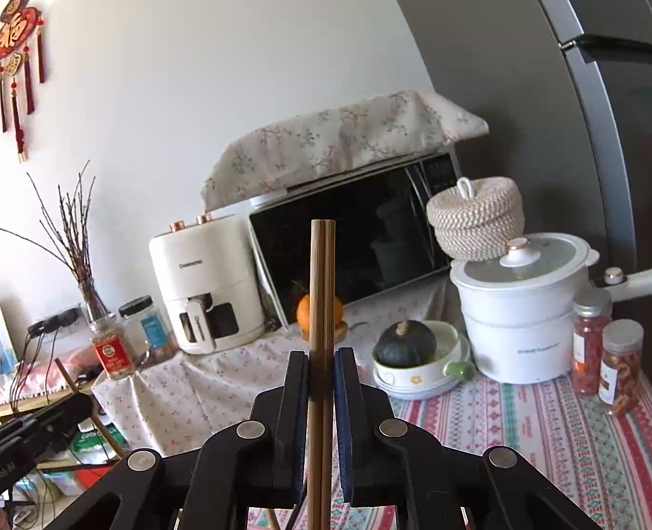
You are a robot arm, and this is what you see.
Query: Next, the distance between the spot at pixel [59, 162] and the spot at pixel [275, 38]. In centimetres, please.
Result: 80.4cm
Query: Next, the distance between the spot at pixel [491, 417] and the spot at pixel [206, 295]. In centimetres, please.
Result: 61.2cm
Query: Next, the distance between the spot at pixel [49, 91] and the spot at pixel [419, 221]. In centimetres, please.
Result: 125.5cm
Query: What's the camera depth reading for the spot at pixel [100, 145], in centimetres?
Result: 88.5cm
Query: What's the distance from my viewpoint to the spot at pixel [206, 295], in centimetres?
Result: 74.6cm
